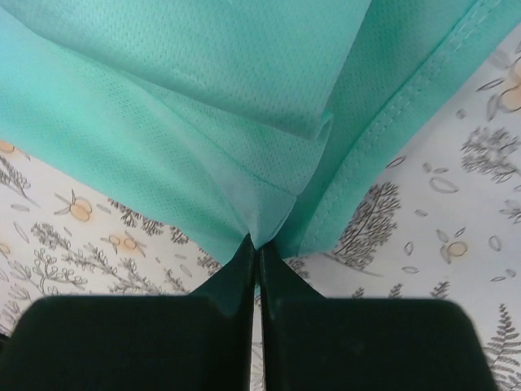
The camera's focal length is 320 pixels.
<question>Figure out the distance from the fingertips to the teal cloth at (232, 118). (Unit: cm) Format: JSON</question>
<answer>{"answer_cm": 6.1}</answer>
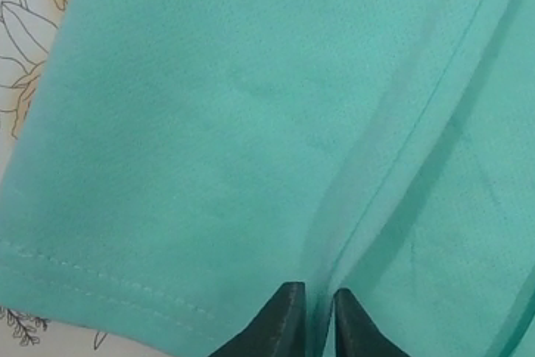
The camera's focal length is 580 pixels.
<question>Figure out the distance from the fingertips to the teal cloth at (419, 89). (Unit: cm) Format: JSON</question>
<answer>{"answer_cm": 6.6}</answer>
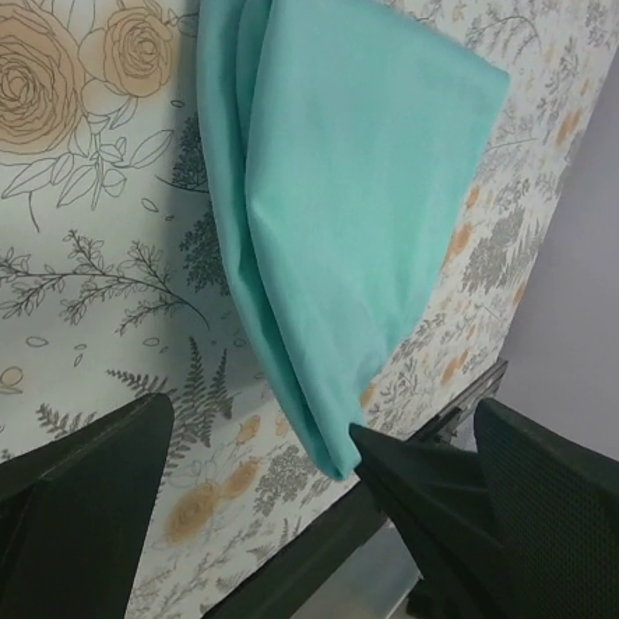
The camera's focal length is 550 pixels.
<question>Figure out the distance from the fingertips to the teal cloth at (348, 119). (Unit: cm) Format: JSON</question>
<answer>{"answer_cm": 15.1}</answer>
